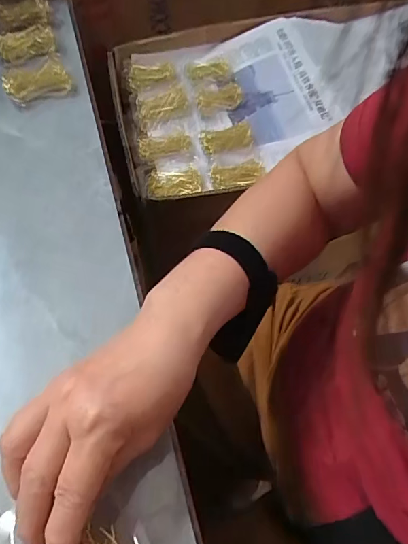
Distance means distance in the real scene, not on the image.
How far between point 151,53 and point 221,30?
129 mm

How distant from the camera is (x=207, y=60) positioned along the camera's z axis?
670 mm

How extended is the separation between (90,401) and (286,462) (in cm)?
23.9

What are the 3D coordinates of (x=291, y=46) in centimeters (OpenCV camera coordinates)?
(14.0, -36.0, 66.1)

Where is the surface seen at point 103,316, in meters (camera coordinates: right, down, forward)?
(-0.080, 0.036, 0.330)

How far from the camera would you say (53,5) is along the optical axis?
546 mm

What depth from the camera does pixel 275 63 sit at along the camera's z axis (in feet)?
2.151

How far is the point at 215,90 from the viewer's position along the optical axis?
2.142ft

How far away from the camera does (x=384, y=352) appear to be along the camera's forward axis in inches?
9.67

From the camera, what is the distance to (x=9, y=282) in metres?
0.337

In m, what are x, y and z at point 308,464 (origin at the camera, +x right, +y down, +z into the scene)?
(0.092, 0.169, 0.365)

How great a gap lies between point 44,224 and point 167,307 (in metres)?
0.167

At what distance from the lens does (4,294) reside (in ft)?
1.082

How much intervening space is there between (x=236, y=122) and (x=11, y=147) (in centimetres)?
30.7

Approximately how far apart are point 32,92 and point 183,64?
30.9 centimetres

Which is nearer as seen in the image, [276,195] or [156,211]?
[276,195]

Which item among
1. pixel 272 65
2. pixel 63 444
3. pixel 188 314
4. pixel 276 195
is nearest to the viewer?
pixel 63 444

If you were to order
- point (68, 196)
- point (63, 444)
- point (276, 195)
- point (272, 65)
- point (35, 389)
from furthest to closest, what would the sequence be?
1. point (272, 65)
2. point (68, 196)
3. point (276, 195)
4. point (35, 389)
5. point (63, 444)

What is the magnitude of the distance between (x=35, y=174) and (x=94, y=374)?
0.257 metres

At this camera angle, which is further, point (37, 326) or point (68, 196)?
point (68, 196)

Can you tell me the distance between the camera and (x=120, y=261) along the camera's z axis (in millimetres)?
357

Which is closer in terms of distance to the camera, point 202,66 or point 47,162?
point 47,162

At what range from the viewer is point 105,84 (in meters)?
0.779
